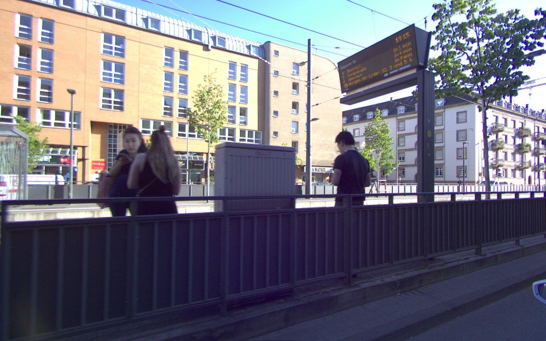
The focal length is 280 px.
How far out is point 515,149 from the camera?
57.3 m

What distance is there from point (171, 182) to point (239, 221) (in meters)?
6.70

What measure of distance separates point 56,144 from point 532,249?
133 ft

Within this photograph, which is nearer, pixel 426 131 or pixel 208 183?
pixel 208 183

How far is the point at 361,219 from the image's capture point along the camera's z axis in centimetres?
317

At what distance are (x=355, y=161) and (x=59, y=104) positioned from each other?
33.1 metres

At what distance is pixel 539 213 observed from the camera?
5.94 m

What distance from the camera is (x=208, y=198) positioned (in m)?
2.35

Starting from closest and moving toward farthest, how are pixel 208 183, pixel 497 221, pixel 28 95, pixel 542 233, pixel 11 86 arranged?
pixel 208 183, pixel 497 221, pixel 542 233, pixel 11 86, pixel 28 95

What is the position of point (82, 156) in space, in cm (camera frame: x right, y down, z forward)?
(-1968, -158, 2854)

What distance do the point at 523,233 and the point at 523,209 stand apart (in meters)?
0.45

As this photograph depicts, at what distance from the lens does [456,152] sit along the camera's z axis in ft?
168

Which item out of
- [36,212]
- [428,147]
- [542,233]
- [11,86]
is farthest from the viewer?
[11,86]

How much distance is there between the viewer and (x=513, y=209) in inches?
205

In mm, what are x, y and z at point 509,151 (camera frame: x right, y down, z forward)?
(47387, -4177, 56661)

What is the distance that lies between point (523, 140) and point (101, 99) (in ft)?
253

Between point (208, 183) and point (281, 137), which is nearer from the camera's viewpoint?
point (208, 183)

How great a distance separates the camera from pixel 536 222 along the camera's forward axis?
5.74 m

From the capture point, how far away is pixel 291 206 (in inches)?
106

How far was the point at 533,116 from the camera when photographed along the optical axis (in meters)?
61.0

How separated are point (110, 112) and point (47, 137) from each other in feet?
26.2

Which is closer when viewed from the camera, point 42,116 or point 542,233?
point 542,233

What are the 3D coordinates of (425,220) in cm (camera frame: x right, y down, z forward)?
(200, 61, 374)
